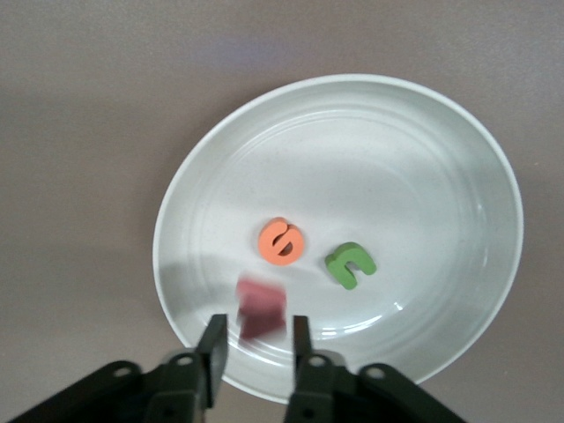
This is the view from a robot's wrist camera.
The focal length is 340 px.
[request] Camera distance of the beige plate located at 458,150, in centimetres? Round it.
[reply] Roughly 17 cm from the viewpoint.
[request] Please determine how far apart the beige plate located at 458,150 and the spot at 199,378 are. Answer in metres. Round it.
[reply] I get 0.16 m.
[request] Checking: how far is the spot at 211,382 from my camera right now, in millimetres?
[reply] 128 mm or so.
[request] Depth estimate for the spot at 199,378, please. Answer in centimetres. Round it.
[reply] Depth: 11 cm.
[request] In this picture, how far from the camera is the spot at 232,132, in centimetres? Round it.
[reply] 16 cm or so.
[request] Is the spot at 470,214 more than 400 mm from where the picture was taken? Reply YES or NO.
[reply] NO
